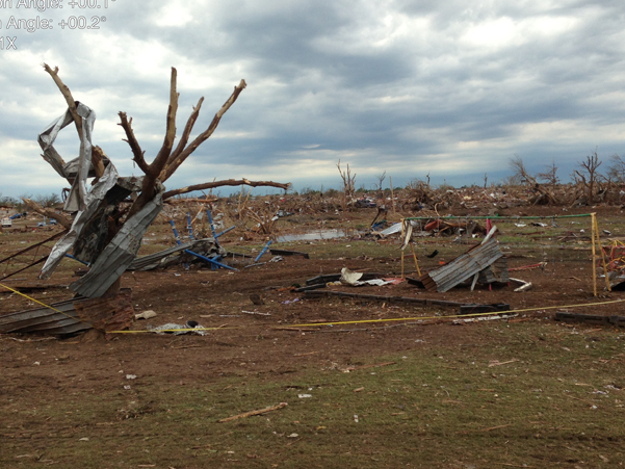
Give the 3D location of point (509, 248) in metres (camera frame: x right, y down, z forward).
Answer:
(6.64, 0.46, 16.33)

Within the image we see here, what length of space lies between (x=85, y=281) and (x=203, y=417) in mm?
4070

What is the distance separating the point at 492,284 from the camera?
10.3 meters

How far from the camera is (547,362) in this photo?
18.9 feet

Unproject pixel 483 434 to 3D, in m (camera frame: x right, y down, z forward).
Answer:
(1.34, 1.56, 3.86)

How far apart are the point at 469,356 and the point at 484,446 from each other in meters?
2.50

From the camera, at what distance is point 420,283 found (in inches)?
428

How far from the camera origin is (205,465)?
359 centimetres

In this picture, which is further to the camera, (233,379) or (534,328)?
(534,328)

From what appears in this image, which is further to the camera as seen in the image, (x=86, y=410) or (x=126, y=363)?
(x=126, y=363)

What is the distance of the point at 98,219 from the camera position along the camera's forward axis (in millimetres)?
7924

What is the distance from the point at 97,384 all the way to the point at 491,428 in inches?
162

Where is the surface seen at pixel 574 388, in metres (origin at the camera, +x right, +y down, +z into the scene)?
(2.61, 1.53, 4.82)

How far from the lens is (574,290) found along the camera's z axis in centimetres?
952

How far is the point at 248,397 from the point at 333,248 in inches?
554

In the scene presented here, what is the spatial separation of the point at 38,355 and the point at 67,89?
3797mm

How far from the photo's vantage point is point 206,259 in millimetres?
14836

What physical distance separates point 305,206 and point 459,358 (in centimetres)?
3442

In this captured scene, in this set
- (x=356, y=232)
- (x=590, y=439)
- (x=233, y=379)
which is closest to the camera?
(x=590, y=439)

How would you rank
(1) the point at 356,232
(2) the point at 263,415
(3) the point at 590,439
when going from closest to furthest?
(3) the point at 590,439 → (2) the point at 263,415 → (1) the point at 356,232

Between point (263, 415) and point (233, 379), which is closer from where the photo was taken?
point (263, 415)

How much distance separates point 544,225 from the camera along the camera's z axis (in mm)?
22198

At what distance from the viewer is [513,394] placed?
469 cm
